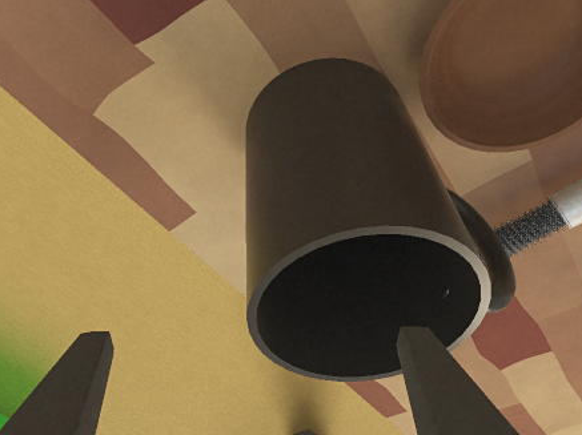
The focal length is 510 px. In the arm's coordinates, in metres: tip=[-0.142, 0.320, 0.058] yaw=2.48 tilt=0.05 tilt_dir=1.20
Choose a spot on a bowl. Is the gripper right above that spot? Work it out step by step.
Bowl: at (534, 49)
Going straight down, the gripper lands at: (250, 82)
Gap right in the picture ≈ 0.122 m
Gap up in the picture ≈ 0.016 m
Picture right, in the arm's axes = (cos(yaw), sin(yaw)) = (cos(2.48), sin(2.48)) = (-0.789, 0.614)
Picture up, in the arm's axes = (-sin(yaw), cos(yaw)) = (-0.614, -0.789)
Move = gap right * picture right + gap up * picture up = 0.122 * (-0.789, 0.614) + 0.016 * (-0.614, -0.789) = (-0.106, 0.062) m
Goal = tip + move = (-0.142, 0.320) + (-0.106, 0.062) = (-0.248, 0.382) m
Length of the move = sqrt((-0.106)^2 + 0.062^2) = 0.123 m
Lined up (within 0.02 m)? 0.123 >= 0.02, so no
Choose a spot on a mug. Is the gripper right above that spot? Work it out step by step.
Mug: at (345, 185)
Going straight down, the gripper lands at: (250, 82)
Gap right in the picture ≈ 0.028 m
Gap up in the picture ≈ 0.010 m, after correcting for the viewing angle (in raw pixels, the point is below the landing spot)
Picture right, in the arm's axes = (cos(yaw), sin(yaw)) = (cos(2.48), sin(2.48)) = (-0.789, 0.614)
Picture up, in the arm's axes = (-sin(yaw), cos(yaw)) = (-0.614, -0.789)
Move = gap right * picture right + gap up * picture up = 0.028 * (-0.789, 0.614) + 0.010 * (-0.614, -0.789) = (-0.028, 0.009) m
Goal = tip + move = (-0.142, 0.320) + (-0.028, 0.009) = (-0.170, 0.329) m
Length of the move = sqrt((-0.028)^2 + 0.009^2) = 0.029 m
Lined up (within 0.02 m)? 0.029 >= 0.02, so no
